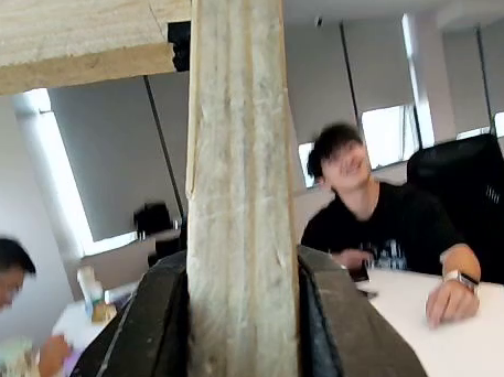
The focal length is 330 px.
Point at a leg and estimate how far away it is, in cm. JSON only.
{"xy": [243, 224], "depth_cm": 7.5}
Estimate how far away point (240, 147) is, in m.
0.080
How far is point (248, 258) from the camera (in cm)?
7.2
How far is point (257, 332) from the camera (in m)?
0.069
